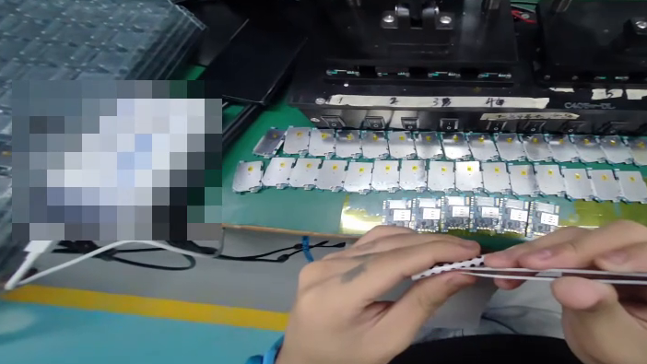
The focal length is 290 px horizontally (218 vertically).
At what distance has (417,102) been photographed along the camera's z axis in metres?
0.197

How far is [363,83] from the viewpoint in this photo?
0.216m

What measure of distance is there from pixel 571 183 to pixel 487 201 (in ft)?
0.240

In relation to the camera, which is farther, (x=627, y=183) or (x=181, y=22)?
(x=181, y=22)

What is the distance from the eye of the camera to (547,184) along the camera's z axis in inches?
7.41

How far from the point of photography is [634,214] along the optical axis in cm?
16.1

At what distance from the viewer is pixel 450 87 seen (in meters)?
0.191

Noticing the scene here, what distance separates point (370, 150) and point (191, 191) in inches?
6.73

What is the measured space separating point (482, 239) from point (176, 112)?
0.293 metres

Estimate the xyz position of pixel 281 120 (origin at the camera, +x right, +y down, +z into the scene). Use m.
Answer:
(-0.036, -0.076, 0.291)

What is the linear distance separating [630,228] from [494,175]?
12.5cm

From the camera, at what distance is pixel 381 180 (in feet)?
0.779

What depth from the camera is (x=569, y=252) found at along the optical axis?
9.6 cm

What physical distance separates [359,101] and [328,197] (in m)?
0.106

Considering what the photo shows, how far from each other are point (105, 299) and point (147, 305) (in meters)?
0.207

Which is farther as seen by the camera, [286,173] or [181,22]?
[181,22]

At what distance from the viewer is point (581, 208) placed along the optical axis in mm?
176

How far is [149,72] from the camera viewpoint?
32.3 centimetres

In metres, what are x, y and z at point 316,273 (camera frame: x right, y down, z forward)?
(-0.001, 0.061, 0.165)

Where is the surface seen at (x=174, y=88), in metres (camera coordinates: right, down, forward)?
(-0.120, -0.110, 0.303)
